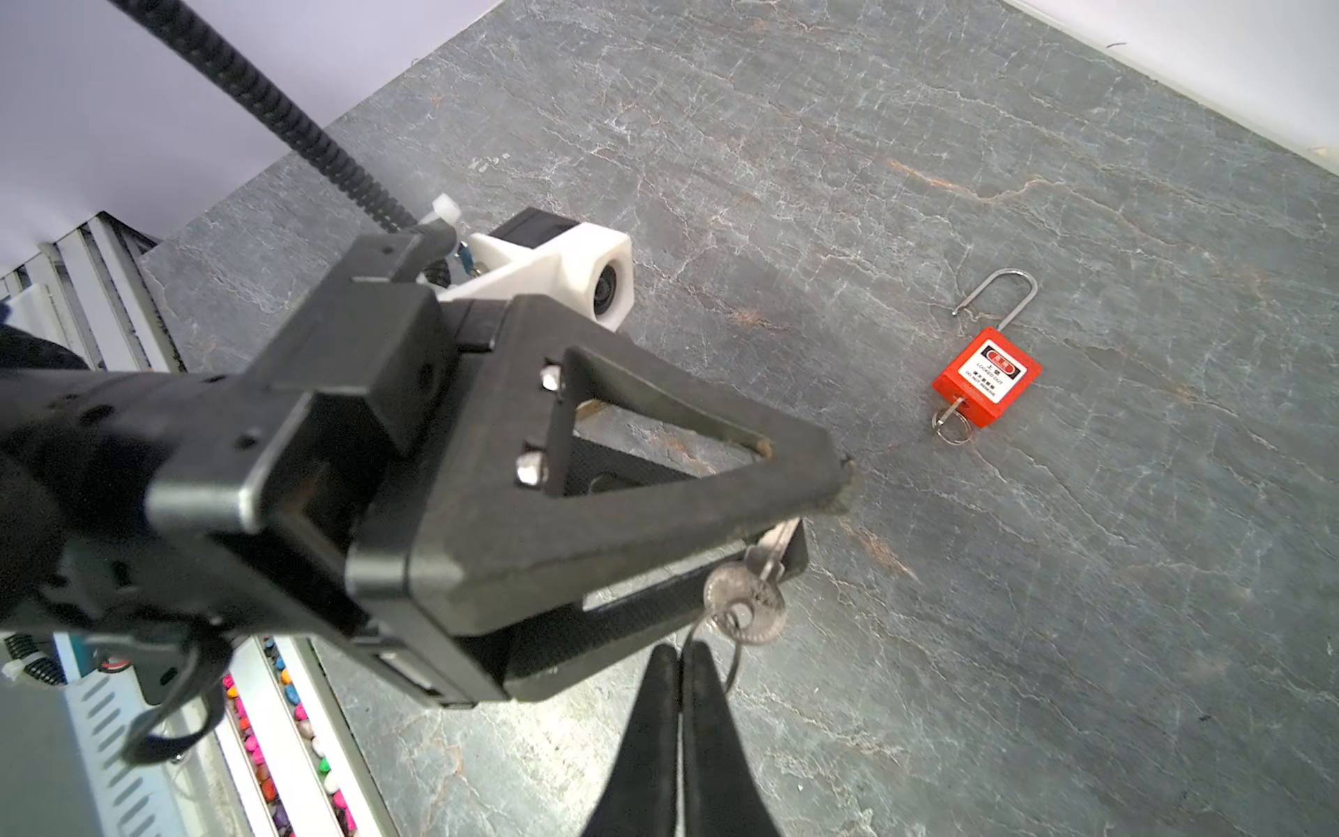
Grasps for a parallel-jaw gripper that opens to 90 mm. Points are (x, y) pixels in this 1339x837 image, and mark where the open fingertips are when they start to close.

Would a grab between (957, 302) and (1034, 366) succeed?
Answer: No

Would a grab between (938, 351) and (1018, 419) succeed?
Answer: Yes

